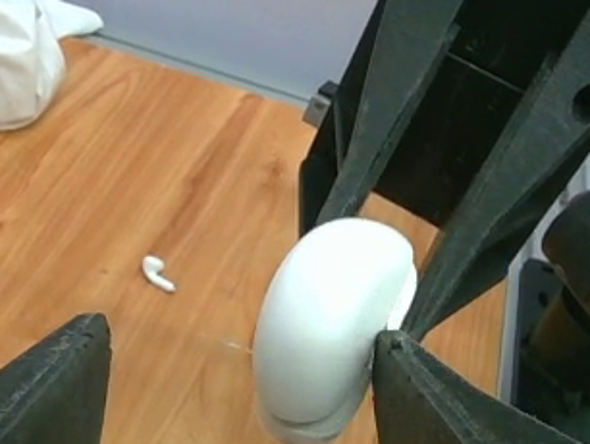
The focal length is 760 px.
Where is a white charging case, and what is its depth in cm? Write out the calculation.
Pixel: (332, 325)
Edges: (271, 429), (376, 223)
Size in pixels = sqrt((376 - 271)**2 + (429 - 223)**2) = 231 px
Real size ~ 4.7 cm
Depth = focal length * real size / size in pixels = 760 * 4.7 / 231 = 15.5 cm
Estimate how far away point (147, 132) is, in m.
0.653
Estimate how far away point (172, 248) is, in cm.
55.8
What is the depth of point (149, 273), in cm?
53.1
